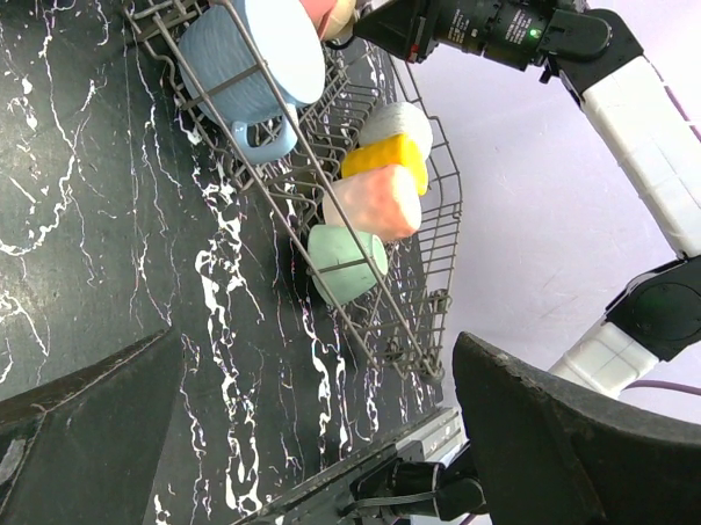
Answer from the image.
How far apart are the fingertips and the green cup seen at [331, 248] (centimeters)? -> 30.3 cm
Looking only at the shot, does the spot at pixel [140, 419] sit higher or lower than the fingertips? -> lower
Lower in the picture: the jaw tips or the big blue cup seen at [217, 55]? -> the jaw tips
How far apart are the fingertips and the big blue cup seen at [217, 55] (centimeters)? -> 28.1 cm
